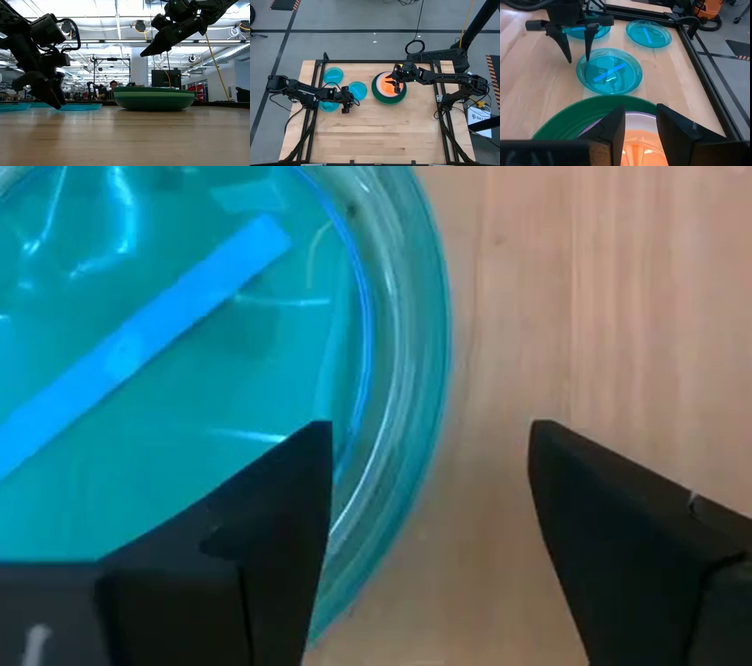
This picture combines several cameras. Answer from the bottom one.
the blue plate at (147, 361) horizontal side vs hand: Left.
up/down move to align with the blue plate at (147, 361) (tool frame): 1.2 cm up.
fingers to the blue plate at (147, 361) forward along the gripper's axis: 2.0 cm.
